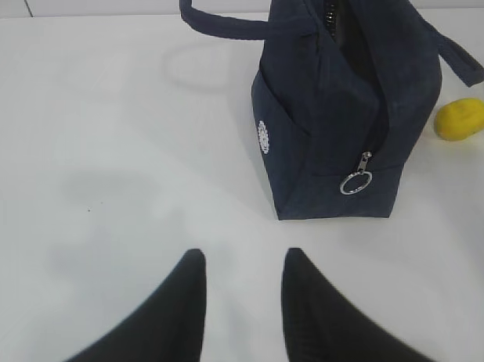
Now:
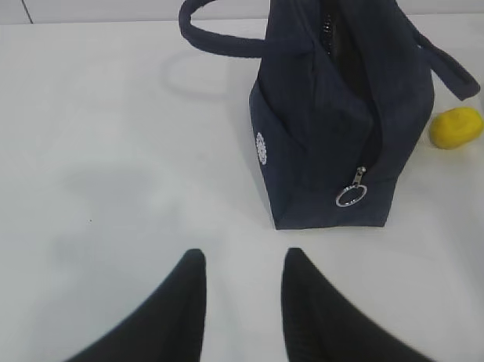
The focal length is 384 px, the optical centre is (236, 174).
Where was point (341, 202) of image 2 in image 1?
[345, 189]
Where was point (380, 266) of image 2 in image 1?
[385, 257]
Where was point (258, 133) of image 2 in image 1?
[260, 121]
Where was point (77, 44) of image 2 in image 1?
[77, 36]
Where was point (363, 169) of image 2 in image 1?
[369, 154]
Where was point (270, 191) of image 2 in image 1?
[272, 180]
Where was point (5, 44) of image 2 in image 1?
[5, 37]
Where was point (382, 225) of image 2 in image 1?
[387, 216]
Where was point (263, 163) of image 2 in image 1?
[265, 151]
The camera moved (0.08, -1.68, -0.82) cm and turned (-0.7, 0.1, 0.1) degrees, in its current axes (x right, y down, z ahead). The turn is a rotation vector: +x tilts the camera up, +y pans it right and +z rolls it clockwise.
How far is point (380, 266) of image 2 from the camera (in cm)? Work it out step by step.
In image 1: (385, 257)
Lens distortion: small
Corrected for the turn = (385, 257) rotated by (0.7, -0.1, -0.1) degrees = (384, 252)
Disparity in y = 252 - 266 = -14 px
Pixels from centre = 252 - 174 = 78 px
Depth = (focal length · move down - pixels from centre · move ahead) / disparity = (384 · (-1.68) - 78 · (-0.82)) / (-14) = (-645.12 - (-63.96)) / (-14) = -581.16 / (-14) = 41.5 cm
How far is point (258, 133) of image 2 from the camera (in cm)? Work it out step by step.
In image 1: (260, 121)
Lens distortion: small
Corrected for the turn = (260, 121) rotated by (0.7, -0.1, -0.1) degrees = (259, 116)
Disparity in y = 116 - 133 = -17 px
Pixels from centre = 116 - 174 = -58 px
Depth = (focal length · move down - pixels from centre · move ahead) / disparity = (384 · (-1.68) - (-58) · (-0.82)) / (-17) = (-645.12 - 47.56) / (-17) = -692.68 / (-17) = 40.7 cm
